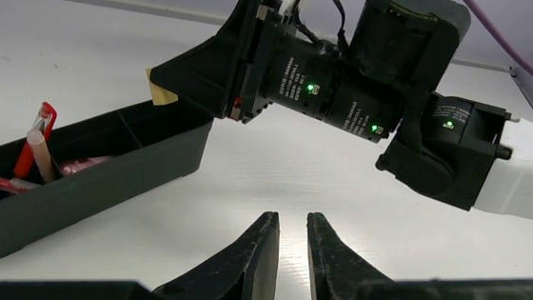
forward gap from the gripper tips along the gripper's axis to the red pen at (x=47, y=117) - 14.9 cm.
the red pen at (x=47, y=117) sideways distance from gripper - Left by 20.8 cm.
